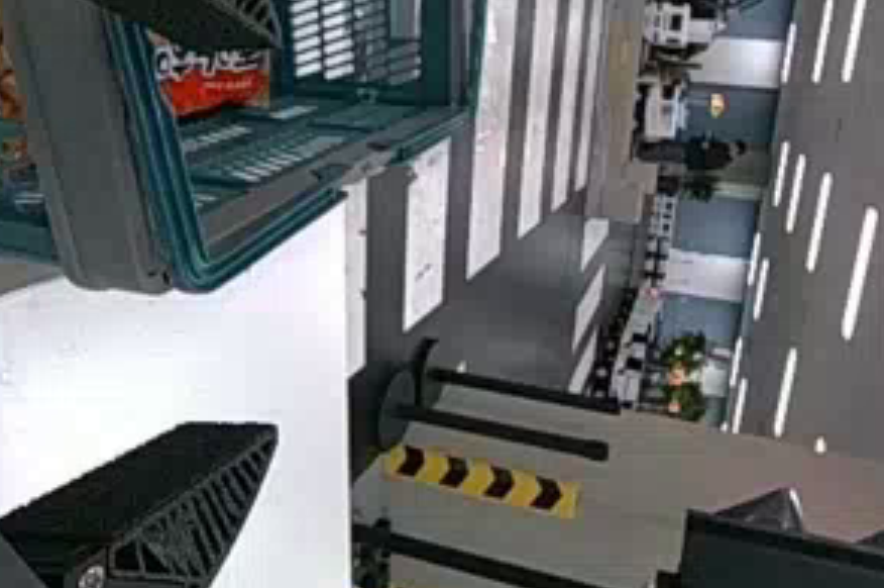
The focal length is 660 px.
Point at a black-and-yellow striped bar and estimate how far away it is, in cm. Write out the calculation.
Pixel: (473, 477)
Opposite edges: (389, 459), (575, 502)
Apparent span = √((575 − 389)² + (502 − 459)²) = 191 px
Real span ≈ 76.8 cm
Distance from the camera = focal length × real span ÷ apparent span = 660 × 76.8 ÷ 191 = 265.4 cm
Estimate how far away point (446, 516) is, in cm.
265.7
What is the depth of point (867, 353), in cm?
547.9
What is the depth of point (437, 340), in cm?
303.8
